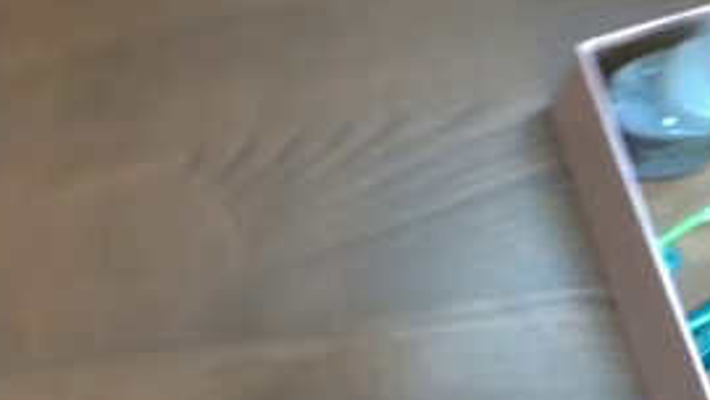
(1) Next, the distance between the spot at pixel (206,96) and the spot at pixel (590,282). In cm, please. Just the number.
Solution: 25.9
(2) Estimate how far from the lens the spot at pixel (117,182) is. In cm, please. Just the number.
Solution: 53.1
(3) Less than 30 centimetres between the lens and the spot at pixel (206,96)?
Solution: no
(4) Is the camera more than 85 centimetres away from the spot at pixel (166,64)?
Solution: no
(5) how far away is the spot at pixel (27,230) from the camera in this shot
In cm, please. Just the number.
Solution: 52.9
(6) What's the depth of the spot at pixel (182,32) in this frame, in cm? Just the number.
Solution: 54.9
